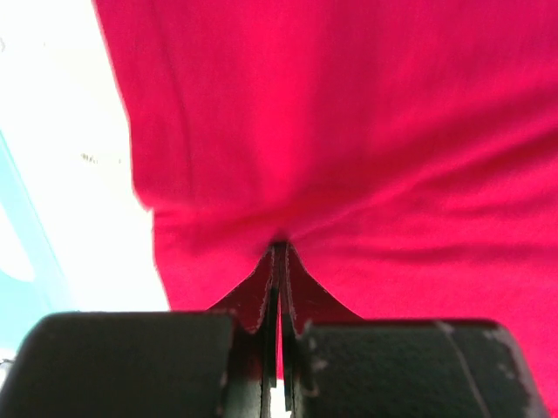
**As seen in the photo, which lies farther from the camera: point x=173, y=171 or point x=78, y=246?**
point x=78, y=246

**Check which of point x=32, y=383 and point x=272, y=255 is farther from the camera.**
point x=272, y=255

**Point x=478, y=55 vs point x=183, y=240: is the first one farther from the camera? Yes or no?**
no

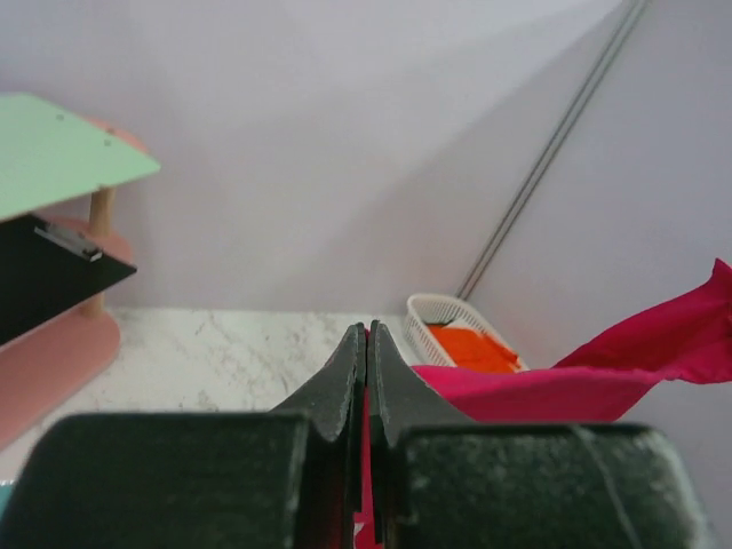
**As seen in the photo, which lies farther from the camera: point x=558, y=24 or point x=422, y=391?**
point x=558, y=24

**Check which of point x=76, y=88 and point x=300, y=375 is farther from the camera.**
point x=300, y=375

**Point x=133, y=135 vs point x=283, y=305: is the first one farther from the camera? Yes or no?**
no

